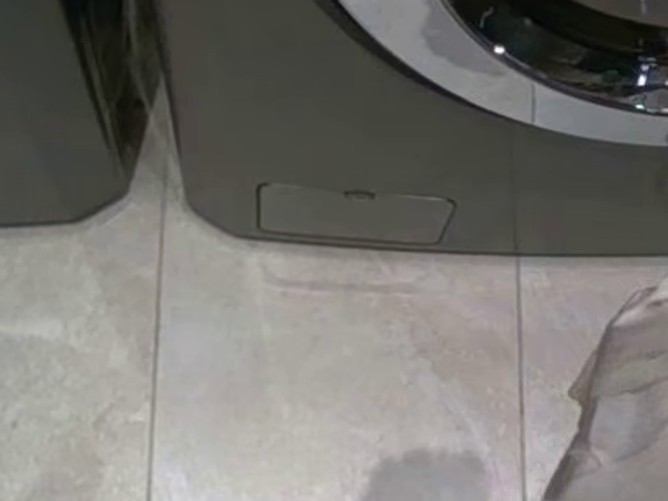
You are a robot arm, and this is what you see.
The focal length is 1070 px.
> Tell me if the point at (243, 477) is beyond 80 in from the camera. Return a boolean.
False
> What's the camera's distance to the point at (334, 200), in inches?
That's 38.3 in.
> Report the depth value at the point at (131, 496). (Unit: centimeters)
I'd estimate 101.3 cm.
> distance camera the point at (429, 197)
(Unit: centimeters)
It's about 95.7 cm away.
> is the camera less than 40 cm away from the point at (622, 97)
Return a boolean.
False
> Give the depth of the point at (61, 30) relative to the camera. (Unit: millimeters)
It's roughly 796 mm from the lens.
